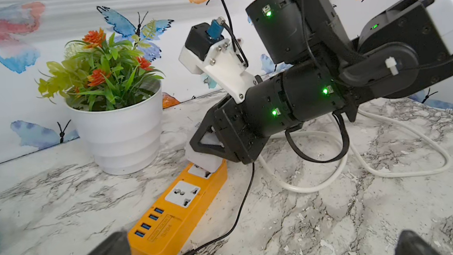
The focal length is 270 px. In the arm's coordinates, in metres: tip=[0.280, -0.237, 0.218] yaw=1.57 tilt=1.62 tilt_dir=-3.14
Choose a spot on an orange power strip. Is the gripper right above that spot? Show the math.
Orange power strip: pixel (160, 233)
Going straight down, the gripper lands: below the picture
Offset right in the picture ≈ -0.097 m
Offset up in the picture ≈ 0.141 m
Picture right, in the arm's axes = (cos(yaw), sin(yaw)) = (cos(1.57), sin(1.57)) = (0.001, 1.000)
Picture up, in the arm's axes = (-sin(yaw), cos(yaw)) = (-1.000, 0.001)
Move = offset right * picture right + offset up * picture up = -0.097 * (0.001, 1.000) + 0.141 * (-1.000, 0.001) = (-0.141, -0.097) m
Target = tip + move = (0.280, -0.237) + (-0.141, -0.097) = (0.139, -0.334) m
Distance to move = sqrt((-0.141)^2 + (-0.097)^2) = 0.171 m
Lined up (within 0.02 m)? 0.171 >= 0.02, so no
